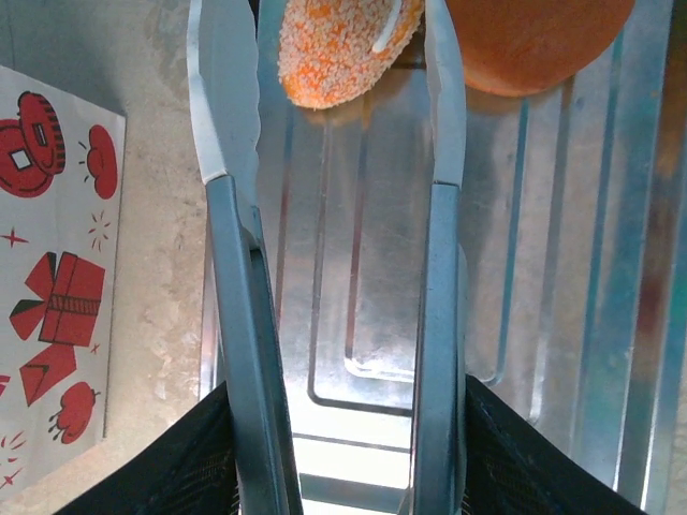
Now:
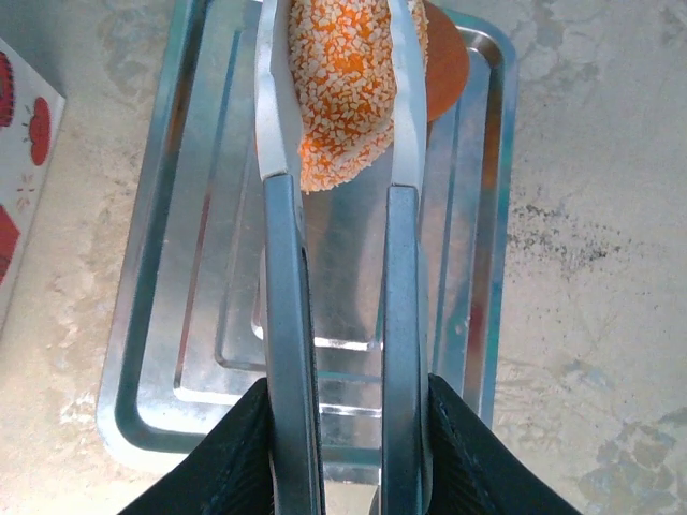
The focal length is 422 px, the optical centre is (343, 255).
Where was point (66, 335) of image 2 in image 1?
[162, 365]
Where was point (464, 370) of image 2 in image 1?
[621, 408]
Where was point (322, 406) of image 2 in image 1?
hidden
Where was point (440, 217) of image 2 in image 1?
[585, 203]
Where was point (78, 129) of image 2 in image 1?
[142, 148]
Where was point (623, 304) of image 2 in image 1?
out of view
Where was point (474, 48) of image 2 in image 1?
out of view
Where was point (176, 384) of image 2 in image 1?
hidden
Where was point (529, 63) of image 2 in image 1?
out of view
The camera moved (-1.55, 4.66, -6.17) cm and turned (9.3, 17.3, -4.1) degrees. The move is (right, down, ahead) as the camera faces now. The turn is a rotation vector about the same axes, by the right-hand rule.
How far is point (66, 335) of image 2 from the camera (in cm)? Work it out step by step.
In image 1: (162, 365)
Lens distortion: small
With the camera's turn undone = (162, 365) rotated by (-9.3, -17.3, 4.1) degrees = (-51, 454)
Shift in y = 454 - 335 = 119 px
Pixels from centre = 454 - 255 = 199 px
Depth = (focal length * move down - pixels from centre * move ahead) / shift = (422 * 4.66 - 199 * (-6.17)) / 119 = (1966.52 - (-1227.83)) / 119 = 3194.35 / 119 = 26.8 cm
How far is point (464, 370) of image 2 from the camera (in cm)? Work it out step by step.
In image 1: (621, 408)
Lens distortion: small
With the camera's turn undone = (621, 408) rotated by (-9.3, -17.3, 4.1) degrees = (465, 478)
Shift in y = 478 - 370 = 108 px
Pixels from centre = 478 - 255 = 223 px
Depth = (focal length * move down - pixels from centre * move ahead) / shift = (422 * 4.66 - 223 * (-6.17)) / 108 = (1966.52 - (-1375.91)) / 108 = 3342.43 / 108 = 30.9 cm
